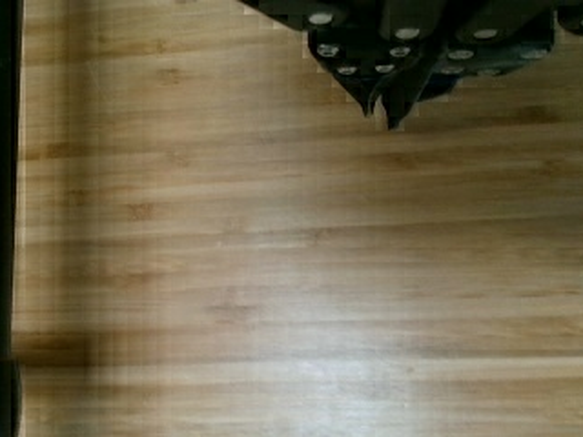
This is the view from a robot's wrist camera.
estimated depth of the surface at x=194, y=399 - 222 mm
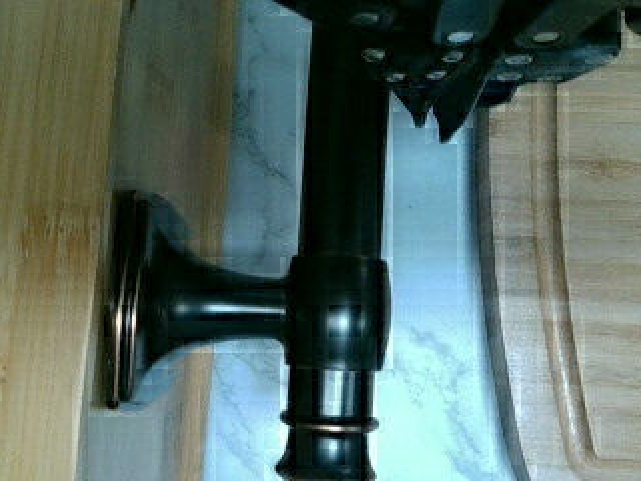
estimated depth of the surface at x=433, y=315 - 230 mm
